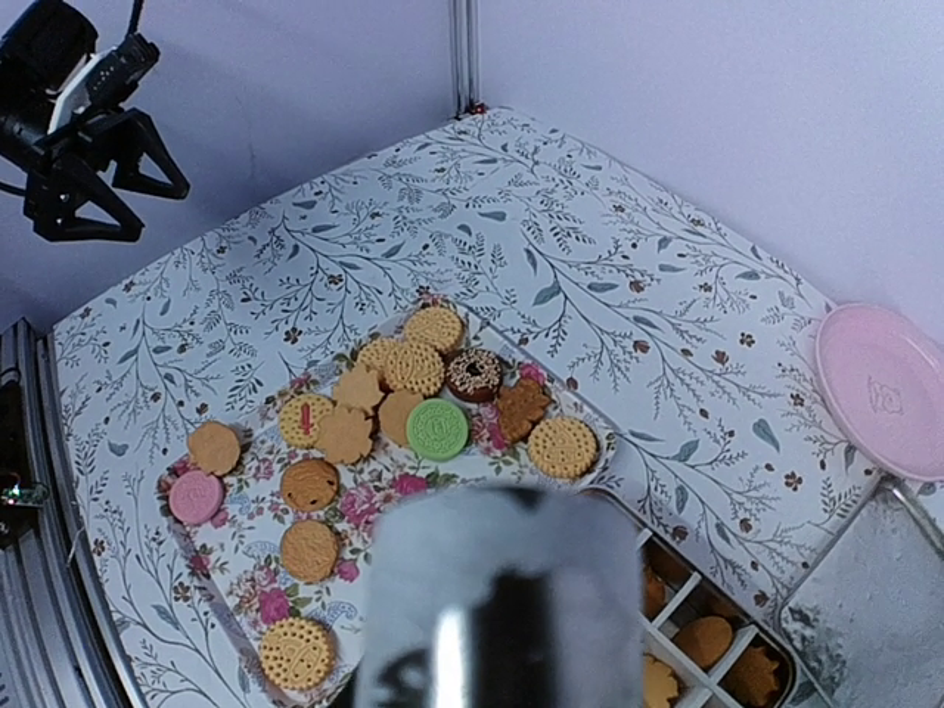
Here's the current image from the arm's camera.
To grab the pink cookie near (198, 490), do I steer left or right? Easy: left.
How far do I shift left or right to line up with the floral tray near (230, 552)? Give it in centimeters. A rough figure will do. Something like 17 cm to the left.
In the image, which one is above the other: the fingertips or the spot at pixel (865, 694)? The fingertips appear above the spot at pixel (865, 694) in the image.
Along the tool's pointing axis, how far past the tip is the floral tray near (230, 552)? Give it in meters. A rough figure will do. Still 0.15 m.
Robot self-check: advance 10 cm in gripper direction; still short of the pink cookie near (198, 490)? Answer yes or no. Yes
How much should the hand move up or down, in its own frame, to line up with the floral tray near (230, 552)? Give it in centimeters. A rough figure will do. Go 17 cm down.
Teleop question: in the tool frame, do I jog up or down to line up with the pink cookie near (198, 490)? Move down.
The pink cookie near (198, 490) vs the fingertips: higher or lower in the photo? In the photo, the pink cookie near (198, 490) appears higher than the fingertips.
